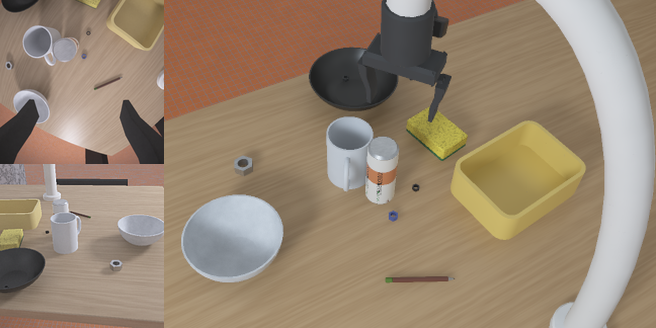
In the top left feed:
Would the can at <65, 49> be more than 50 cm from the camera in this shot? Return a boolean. False
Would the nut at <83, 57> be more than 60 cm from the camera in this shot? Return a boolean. False
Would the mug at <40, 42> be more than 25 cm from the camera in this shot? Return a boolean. True
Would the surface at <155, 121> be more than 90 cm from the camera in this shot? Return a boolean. False
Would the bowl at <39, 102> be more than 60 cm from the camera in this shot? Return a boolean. False
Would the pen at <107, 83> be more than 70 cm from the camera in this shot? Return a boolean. False
